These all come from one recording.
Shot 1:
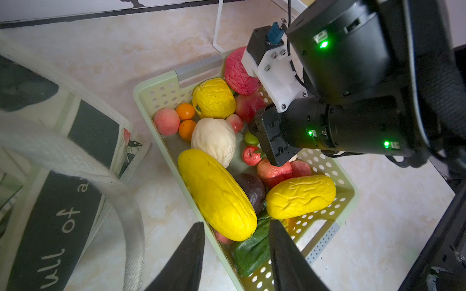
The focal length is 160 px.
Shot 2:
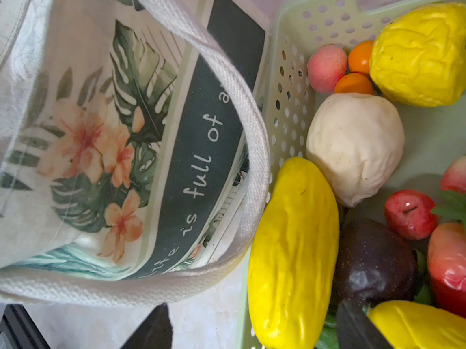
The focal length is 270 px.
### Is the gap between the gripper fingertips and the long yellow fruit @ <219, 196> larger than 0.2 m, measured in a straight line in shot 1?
Nope

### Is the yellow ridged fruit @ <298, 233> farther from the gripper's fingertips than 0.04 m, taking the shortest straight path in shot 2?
Yep

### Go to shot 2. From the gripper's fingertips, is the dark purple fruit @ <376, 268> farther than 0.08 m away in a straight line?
Yep

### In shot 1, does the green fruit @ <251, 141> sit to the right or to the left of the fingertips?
Right

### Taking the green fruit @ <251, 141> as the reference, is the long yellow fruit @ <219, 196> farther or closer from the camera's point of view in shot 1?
Closer

